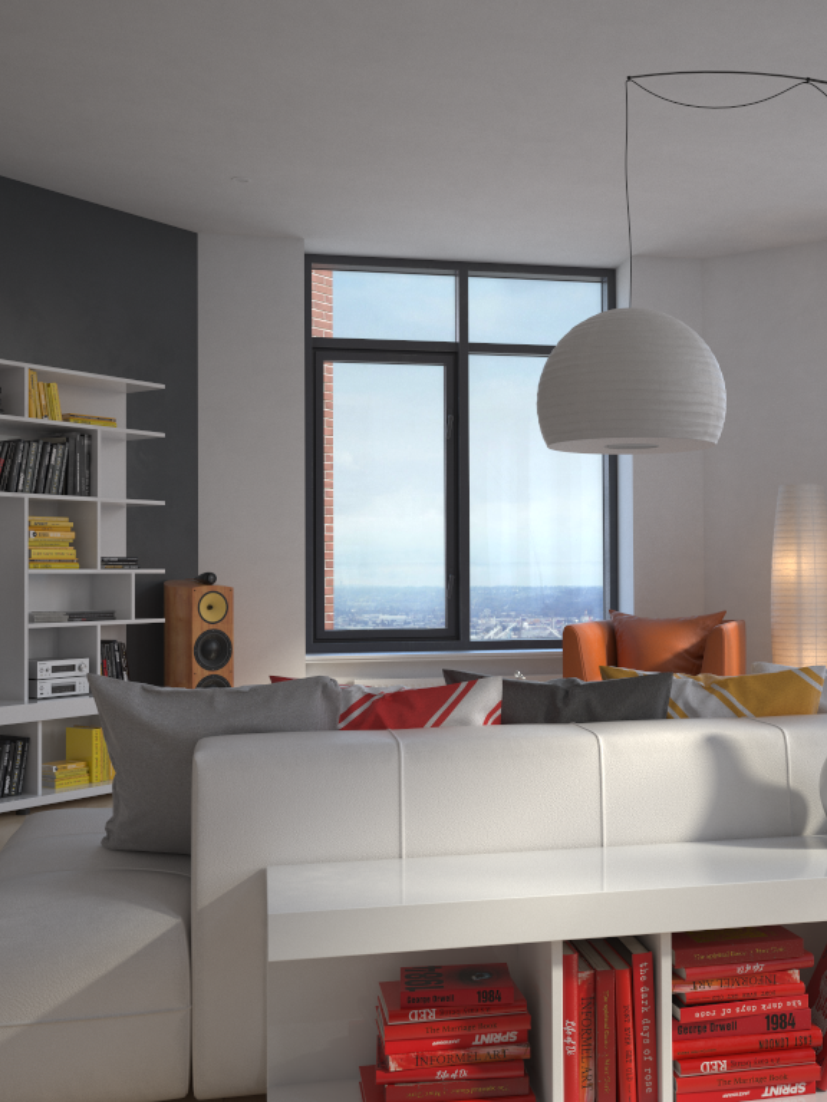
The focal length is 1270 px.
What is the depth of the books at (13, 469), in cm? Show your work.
Endpoints: (17, 439), (10, 492)
Actual span ~ 24.4 cm
Span in the image = sqrt((17 - 10)**2 + (492 - 439)**2) = 53 px
Distance = focal length * actual span / span in the image = 1270 * 24.4 / 53 = 584.7 cm
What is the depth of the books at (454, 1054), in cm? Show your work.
Endpoints: (378, 1057), (529, 1055)
Actual span ~ 28.4 cm
Span in the image = sqrt((529 - 378)**2 + (1057 - 1055)**2) = 151 px
Distance = focal length * actual span / span in the image = 1270 * 28.4 / 151 = 238.9 cm
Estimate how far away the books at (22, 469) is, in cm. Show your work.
Endpoints: (27, 440), (20, 492)
Actual span ~ 24.4 cm
Span in the image = sqrt((27 - 20)**2 + (492 - 440)**2) = 52 px
Distance = focal length * actual span / span in the image = 1270 * 24.4 / 52 = 595.9 cm
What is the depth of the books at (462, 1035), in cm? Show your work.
Endpoints: (379, 1031), (530, 1028)
Actual span ~ 28.6 cm
Span in the image = sqrt((530 - 379)**2 + (1031 - 1028)**2) = 151 px
Distance = focal length * actual span / span in the image = 1270 * 28.6 / 151 = 240.5 cm
